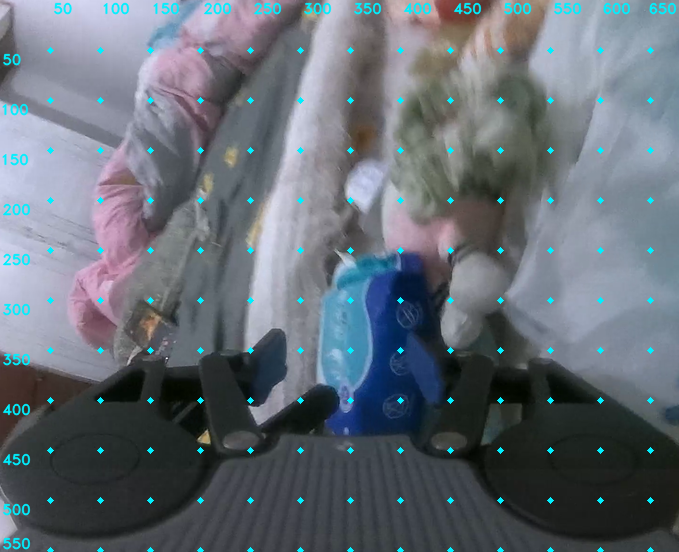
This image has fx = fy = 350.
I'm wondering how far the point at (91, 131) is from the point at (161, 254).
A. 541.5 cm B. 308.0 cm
B. 308.0 cm

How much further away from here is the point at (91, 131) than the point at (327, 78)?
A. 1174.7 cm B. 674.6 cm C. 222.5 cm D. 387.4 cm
C. 222.5 cm

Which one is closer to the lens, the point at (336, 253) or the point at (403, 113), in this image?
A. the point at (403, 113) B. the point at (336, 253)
A. the point at (403, 113)

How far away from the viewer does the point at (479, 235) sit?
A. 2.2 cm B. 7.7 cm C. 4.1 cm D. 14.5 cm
D. 14.5 cm

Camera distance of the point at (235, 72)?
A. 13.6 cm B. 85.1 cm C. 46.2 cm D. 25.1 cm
B. 85.1 cm

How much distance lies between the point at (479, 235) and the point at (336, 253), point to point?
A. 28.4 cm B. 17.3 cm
B. 17.3 cm

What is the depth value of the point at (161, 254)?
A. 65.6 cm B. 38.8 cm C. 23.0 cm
A. 65.6 cm

